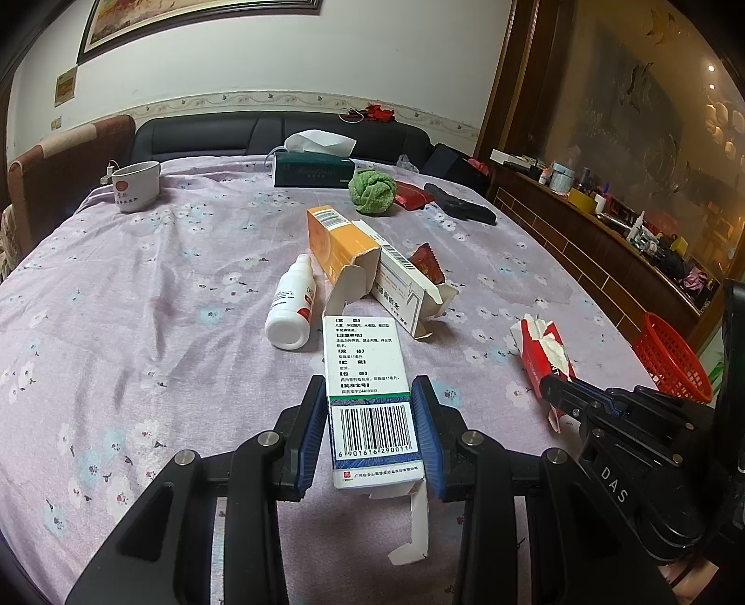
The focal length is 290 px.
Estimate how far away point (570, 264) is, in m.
0.77
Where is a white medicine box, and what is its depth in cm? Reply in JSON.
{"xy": [367, 372], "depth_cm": 11.6}
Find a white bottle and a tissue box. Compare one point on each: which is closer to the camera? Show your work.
White bottle: pixel (294, 303), depth ≈ 18.4 cm
Tissue box: pixel (311, 170), depth ≈ 45.3 cm
Depths: 18.4 < 45.3
Answer: white bottle
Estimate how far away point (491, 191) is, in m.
1.27
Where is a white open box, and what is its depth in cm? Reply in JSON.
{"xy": [409, 288], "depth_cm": 20.3}
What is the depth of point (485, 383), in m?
0.20
